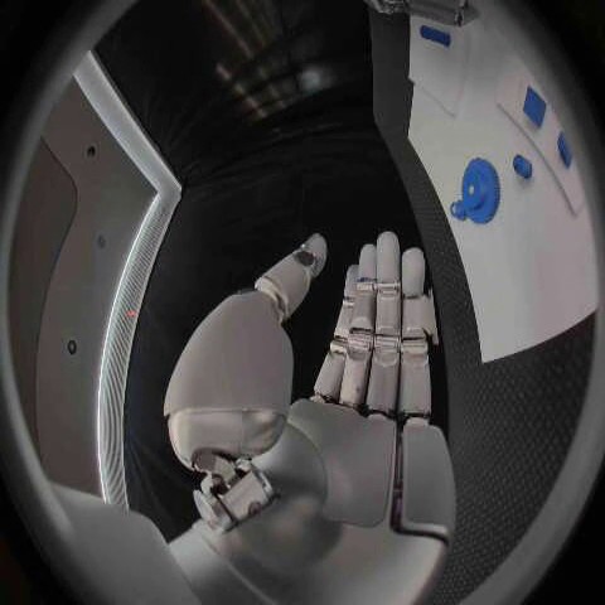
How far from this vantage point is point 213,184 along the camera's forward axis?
3.953 ft

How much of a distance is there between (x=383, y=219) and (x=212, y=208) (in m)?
1.11

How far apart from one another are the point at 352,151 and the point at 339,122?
277mm

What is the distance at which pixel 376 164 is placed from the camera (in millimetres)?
781

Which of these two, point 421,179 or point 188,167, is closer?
point 421,179

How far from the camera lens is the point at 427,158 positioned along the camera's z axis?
0.707 feet

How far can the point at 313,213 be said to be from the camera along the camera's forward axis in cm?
78.6

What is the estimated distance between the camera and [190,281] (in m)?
0.90

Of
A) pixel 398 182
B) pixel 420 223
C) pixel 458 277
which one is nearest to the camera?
pixel 458 277

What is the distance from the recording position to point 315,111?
0.95 meters

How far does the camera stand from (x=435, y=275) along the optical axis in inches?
10.46

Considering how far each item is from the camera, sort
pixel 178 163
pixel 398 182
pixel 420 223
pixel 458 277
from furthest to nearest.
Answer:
pixel 178 163, pixel 398 182, pixel 420 223, pixel 458 277

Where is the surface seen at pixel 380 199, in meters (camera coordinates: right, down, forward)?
(0.352, -0.385, 0.707)

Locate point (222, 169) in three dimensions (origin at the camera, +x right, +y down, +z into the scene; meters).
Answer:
(-0.708, -0.932, 1.245)

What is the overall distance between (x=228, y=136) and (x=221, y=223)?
65.2 centimetres

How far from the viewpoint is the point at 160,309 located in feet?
3.02

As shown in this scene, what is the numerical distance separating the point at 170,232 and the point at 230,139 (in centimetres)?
80.0

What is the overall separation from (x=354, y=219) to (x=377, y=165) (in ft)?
1.16

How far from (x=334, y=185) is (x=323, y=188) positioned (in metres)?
0.06

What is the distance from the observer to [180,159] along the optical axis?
1106mm

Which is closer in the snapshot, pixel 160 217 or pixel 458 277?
pixel 458 277

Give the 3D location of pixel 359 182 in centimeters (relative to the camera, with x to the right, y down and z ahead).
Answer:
(28.1, -49.0, 77.0)
